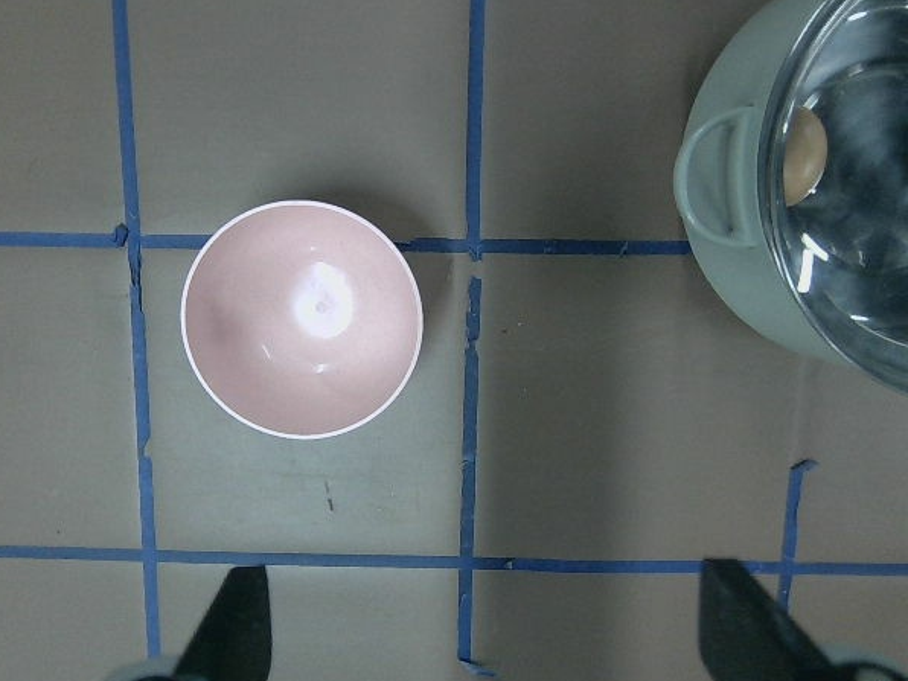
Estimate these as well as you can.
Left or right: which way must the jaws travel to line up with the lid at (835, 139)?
right
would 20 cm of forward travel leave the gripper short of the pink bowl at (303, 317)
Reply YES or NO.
YES
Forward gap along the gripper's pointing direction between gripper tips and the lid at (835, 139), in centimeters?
29.7 cm
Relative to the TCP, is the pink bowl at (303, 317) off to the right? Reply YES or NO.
NO
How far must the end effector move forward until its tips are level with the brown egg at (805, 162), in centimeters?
25.6 cm
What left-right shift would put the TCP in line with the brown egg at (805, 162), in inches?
8.1 in to the right
